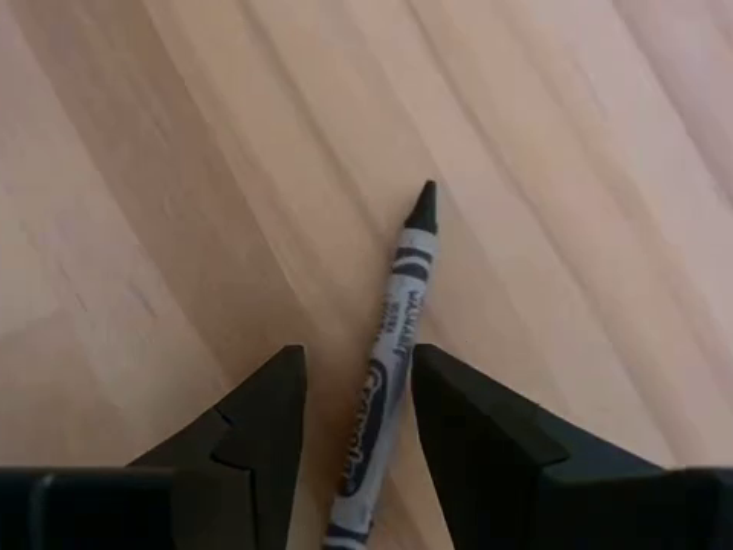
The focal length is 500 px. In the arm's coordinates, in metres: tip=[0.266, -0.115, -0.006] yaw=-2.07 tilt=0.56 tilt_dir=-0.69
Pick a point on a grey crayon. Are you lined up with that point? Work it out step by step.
Grey crayon: pixel (374, 433)
Where the gripper would land: (362, 363)
Gap right in the picture ≈ 0.002 m
Gap up in the picture ≈ -0.015 m
Picture right, in the arm's axes = (cos(yaw), sin(yaw)) = (cos(-2.07), sin(-2.07)) = (-0.479, -0.878)
Picture up, in the arm's axes = (-sin(yaw), cos(yaw)) = (0.878, -0.479)
Move = gap right × picture right + gap up × picture up = 0.002 × (-0.479, -0.878) + (-0.015) × (0.878, -0.479) = (-0.014, 0.005) m
New position = tip + move = (0.266, -0.115) + (-0.014, 0.005) = (0.252, -0.110) m
Distance to move = √((-0.014)² + 0.005²) = 0.015 m
Lined up (within 0.02 m)? 0.015 < 0.02, so yes
